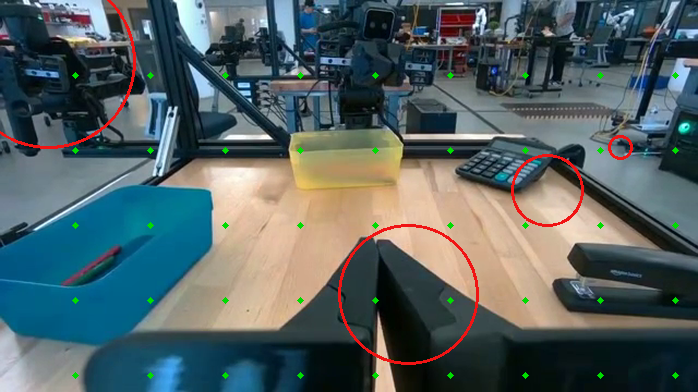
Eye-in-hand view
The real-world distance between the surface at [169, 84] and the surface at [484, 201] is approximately 62 centimetres.
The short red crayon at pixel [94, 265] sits 38 centimetres from the camera.
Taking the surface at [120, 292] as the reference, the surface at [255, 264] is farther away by 10 centimetres.
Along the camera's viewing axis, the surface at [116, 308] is 29 centimetres out.
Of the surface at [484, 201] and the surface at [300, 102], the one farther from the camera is the surface at [300, 102].
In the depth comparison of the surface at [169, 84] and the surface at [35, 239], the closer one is the surface at [35, 239].
